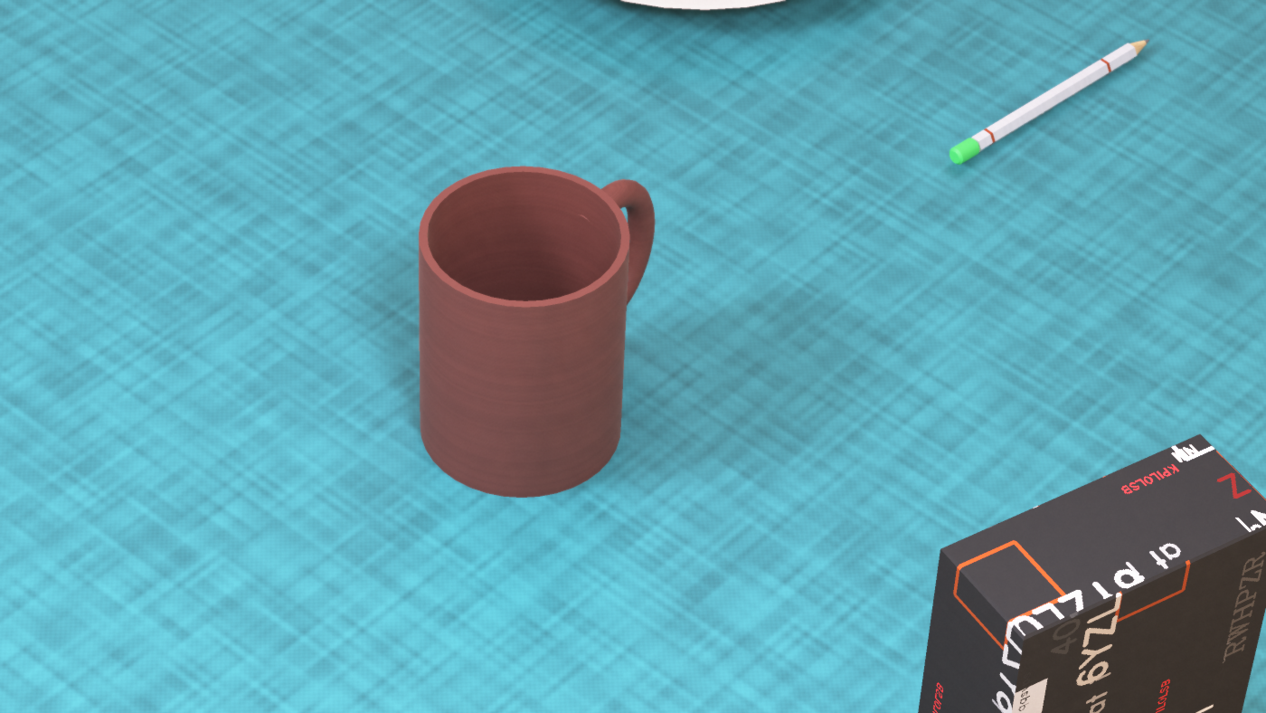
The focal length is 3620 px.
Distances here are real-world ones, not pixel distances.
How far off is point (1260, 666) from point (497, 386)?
280mm

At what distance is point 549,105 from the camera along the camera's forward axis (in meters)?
1.454

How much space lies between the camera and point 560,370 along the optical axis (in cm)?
125.5

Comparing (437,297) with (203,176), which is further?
(203,176)

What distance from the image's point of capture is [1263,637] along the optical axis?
1259mm

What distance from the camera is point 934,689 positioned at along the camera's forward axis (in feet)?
3.533

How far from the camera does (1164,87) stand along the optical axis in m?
1.476

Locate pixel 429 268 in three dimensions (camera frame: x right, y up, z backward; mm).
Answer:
(-70, 30, -1245)

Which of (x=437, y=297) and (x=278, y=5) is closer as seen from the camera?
(x=437, y=297)

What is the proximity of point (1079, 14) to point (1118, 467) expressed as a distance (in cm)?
26.5

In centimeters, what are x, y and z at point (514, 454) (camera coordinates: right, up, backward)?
(-4.2, -3.5, -128.0)

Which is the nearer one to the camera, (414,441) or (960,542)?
(960,542)

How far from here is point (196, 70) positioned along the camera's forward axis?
4.796ft

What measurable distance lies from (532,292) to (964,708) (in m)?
0.317

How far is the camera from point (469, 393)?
1.265 m

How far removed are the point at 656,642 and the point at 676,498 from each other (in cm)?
7.0

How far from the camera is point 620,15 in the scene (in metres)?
1.497
